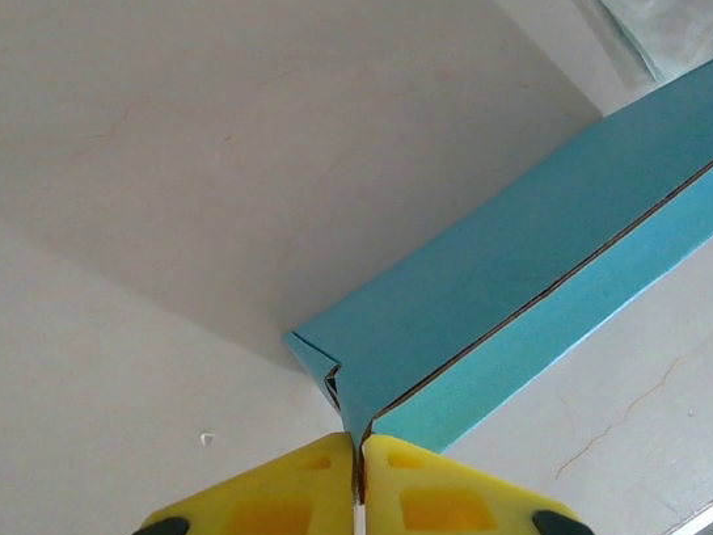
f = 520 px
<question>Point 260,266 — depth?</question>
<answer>23 centimetres</answer>
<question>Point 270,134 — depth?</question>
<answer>23 centimetres</answer>
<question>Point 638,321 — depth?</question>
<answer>27 centimetres</answer>
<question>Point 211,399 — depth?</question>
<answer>22 centimetres</answer>
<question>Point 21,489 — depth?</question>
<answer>20 centimetres</answer>
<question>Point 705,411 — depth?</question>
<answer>29 centimetres</answer>
